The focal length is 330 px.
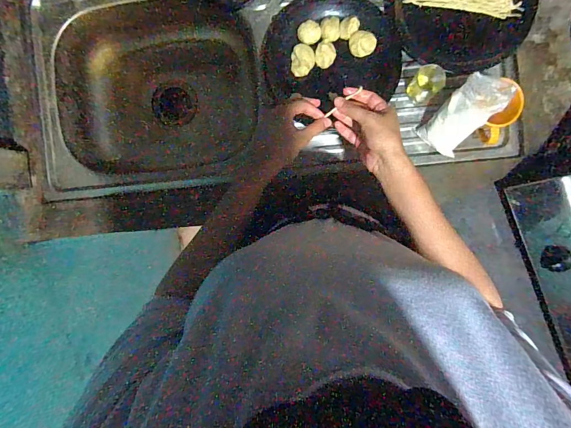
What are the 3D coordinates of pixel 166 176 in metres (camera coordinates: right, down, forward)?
(-0.270, -0.086, 0.759)

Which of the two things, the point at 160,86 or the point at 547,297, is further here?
the point at 160,86

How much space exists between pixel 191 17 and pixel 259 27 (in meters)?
0.145

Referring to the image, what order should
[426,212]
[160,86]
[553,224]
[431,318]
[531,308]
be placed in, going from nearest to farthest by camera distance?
[431,318] → [426,212] → [553,224] → [531,308] → [160,86]

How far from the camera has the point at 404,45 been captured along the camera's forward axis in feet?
2.074

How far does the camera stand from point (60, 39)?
68.7 cm

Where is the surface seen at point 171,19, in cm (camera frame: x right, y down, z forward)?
(-23.6, -40.4, 68.9)

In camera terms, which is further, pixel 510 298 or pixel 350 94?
pixel 510 298

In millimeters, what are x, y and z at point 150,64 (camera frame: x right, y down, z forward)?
(-295, -327, 729)

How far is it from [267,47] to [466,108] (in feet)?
1.264

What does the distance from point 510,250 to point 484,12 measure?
1.486 ft

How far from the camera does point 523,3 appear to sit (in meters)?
0.605

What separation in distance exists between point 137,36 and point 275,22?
30.2 cm

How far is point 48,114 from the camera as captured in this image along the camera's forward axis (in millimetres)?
687

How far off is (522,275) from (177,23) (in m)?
0.856

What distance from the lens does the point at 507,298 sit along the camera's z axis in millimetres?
671

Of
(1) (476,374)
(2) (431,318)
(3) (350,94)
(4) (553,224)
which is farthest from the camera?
(4) (553,224)

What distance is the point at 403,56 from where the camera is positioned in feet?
2.092

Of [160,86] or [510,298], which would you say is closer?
[510,298]

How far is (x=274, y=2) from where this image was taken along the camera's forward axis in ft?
2.149

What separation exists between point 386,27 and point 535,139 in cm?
35.2

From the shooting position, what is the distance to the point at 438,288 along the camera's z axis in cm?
26.0

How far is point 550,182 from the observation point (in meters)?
0.562
